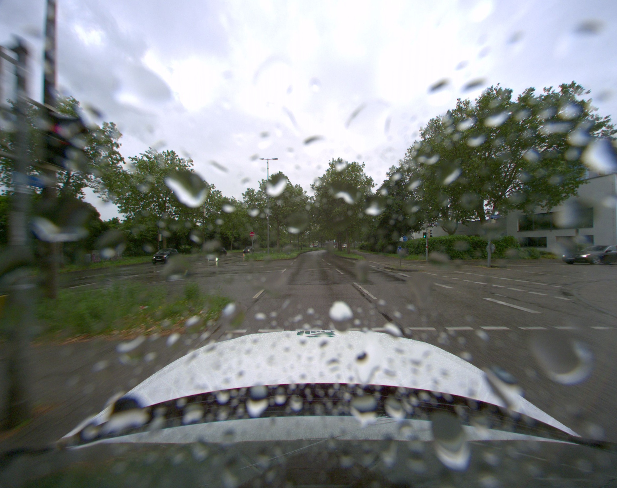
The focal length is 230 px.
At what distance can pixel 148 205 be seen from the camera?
25249mm

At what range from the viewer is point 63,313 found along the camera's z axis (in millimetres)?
4811

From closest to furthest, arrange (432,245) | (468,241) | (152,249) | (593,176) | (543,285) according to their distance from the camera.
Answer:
1. (543,285)
2. (468,241)
3. (432,245)
4. (593,176)
5. (152,249)

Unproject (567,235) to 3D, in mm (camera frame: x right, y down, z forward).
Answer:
(33767, -904, 30585)

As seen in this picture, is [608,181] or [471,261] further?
[608,181]

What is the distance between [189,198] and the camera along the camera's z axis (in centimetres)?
3009

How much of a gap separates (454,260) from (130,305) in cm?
2563

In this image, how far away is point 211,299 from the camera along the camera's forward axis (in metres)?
6.02

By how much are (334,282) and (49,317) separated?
773cm

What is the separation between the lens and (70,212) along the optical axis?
20664 millimetres

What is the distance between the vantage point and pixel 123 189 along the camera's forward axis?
69.0 feet

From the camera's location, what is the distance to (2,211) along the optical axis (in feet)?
55.6

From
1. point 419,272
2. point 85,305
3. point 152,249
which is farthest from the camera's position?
point 152,249

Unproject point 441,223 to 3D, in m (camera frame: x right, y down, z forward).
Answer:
(22.64, -3.39, 40.54)

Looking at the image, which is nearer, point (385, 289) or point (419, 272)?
point (385, 289)

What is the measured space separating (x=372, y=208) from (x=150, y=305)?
106 ft

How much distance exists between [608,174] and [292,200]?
38267mm

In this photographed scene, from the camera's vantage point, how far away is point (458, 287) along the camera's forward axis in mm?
8296

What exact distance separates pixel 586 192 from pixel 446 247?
2206 cm

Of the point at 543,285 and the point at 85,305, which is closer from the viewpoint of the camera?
the point at 85,305

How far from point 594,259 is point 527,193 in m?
9.27

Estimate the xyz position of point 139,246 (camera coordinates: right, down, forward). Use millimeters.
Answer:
(-28388, 716, 37819)

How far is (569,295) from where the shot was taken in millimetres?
7146
